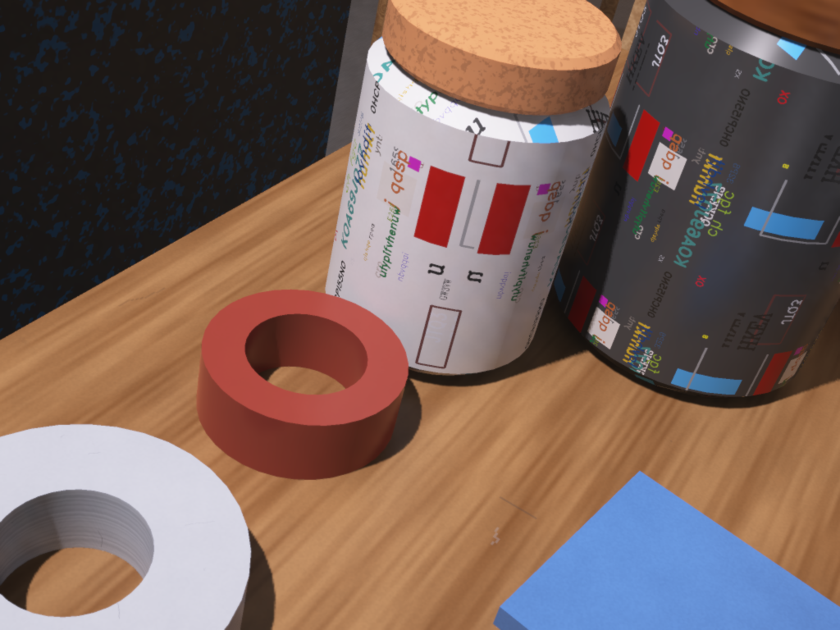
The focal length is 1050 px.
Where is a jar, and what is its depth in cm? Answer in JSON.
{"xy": [470, 171], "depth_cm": 25.7}
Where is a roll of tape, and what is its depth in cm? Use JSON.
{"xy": [290, 419], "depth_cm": 25.1}
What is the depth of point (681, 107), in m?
0.27
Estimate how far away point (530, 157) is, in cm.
25.6
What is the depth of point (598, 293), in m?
0.32
